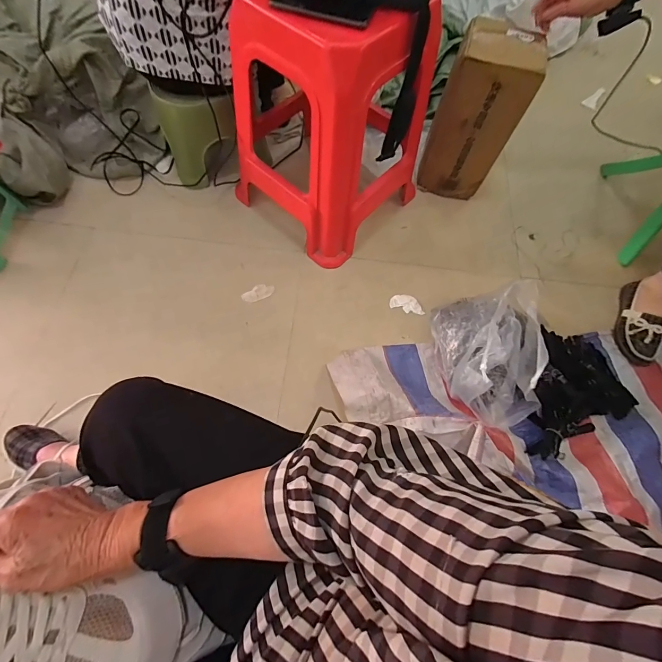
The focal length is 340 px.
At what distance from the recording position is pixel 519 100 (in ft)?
2.536

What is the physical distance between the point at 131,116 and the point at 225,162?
1.174 feet

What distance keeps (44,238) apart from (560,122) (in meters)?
1.755

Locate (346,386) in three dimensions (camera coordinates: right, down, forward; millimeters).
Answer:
(32, 121, 754)

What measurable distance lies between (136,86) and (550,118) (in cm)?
143.3

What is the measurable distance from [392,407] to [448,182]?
27.19 inches

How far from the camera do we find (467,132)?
875 millimetres

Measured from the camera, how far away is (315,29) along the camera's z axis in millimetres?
559

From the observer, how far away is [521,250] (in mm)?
1016

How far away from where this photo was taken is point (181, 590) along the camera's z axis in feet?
1.143

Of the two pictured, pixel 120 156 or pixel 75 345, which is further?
pixel 120 156

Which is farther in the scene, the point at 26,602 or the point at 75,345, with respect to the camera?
the point at 75,345

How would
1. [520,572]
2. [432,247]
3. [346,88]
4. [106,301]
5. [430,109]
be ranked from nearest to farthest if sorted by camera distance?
[520,572]
[346,88]
[106,301]
[432,247]
[430,109]

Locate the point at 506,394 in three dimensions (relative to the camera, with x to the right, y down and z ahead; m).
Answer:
(0.389, 0.140, 0.782)

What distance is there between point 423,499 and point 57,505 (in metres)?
0.306

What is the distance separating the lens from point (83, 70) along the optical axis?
0.957 meters

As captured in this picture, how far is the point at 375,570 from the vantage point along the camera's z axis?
8.57 inches

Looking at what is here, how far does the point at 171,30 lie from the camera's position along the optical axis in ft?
2.328

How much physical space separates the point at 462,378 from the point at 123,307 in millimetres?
837

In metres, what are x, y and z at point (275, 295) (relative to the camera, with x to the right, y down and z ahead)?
(-0.147, -0.092, 0.905)

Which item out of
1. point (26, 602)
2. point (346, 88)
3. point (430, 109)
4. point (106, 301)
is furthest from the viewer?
point (430, 109)

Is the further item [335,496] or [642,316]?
[642,316]

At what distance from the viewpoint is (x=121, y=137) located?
1061mm
